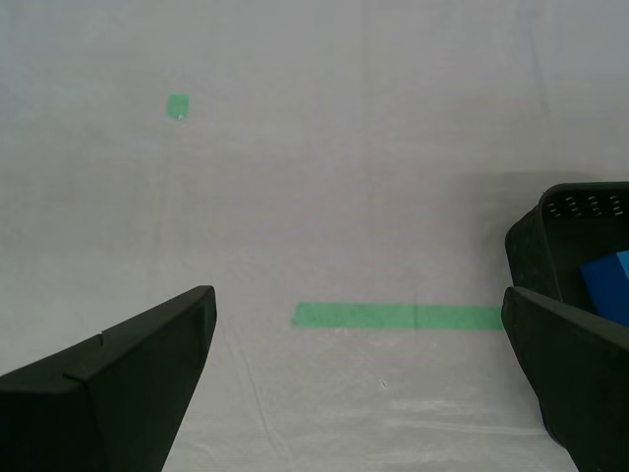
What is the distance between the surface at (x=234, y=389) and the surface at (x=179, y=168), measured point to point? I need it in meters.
It's about 0.187 m.
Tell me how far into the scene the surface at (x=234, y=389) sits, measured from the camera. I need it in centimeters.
That's 27.4 cm.
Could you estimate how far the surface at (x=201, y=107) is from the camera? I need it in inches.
It's roughly 13.7 in from the lens.
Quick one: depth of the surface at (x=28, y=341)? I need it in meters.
0.279 m or so.
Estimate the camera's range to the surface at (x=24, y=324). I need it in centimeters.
It's roughly 28.2 cm from the lens.
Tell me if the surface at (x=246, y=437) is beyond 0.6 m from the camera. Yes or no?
No
